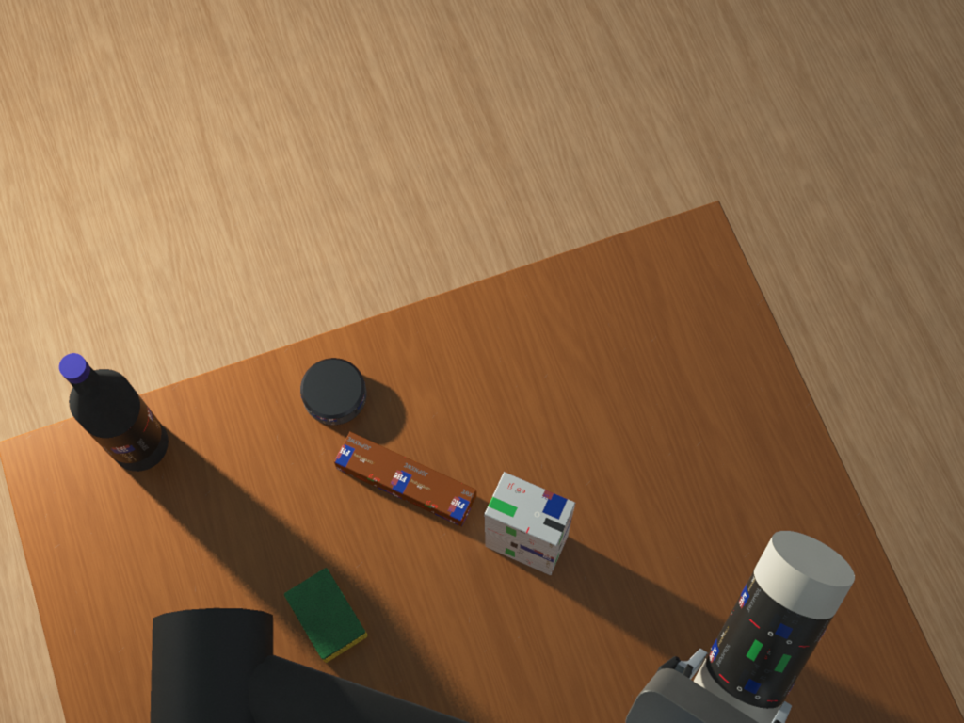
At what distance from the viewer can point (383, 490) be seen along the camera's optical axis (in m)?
1.747

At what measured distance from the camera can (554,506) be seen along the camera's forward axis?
1.564 m

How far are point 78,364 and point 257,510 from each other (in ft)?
1.150

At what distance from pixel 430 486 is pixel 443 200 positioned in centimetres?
133.4

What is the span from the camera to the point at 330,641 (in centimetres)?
165.1

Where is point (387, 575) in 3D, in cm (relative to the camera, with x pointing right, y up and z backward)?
(-12.0, -27.3, -171.3)

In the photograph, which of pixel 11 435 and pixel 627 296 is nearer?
pixel 627 296

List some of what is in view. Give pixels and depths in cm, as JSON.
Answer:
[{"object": "sponge", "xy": [325, 615], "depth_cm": 166.2}]

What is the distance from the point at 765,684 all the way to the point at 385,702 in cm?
42.5

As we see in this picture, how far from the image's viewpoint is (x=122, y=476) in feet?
5.779

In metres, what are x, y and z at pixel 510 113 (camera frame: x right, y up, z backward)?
(0.064, 0.557, -3.022)

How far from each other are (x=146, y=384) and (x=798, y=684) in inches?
63.81

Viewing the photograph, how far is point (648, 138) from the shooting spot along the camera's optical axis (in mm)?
2997

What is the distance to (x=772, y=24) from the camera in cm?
309.6

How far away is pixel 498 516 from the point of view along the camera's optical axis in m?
1.560

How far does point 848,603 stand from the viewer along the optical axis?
1.696 meters

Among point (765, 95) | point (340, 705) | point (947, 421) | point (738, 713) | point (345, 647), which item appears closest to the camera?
point (340, 705)

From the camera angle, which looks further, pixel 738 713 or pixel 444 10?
pixel 444 10
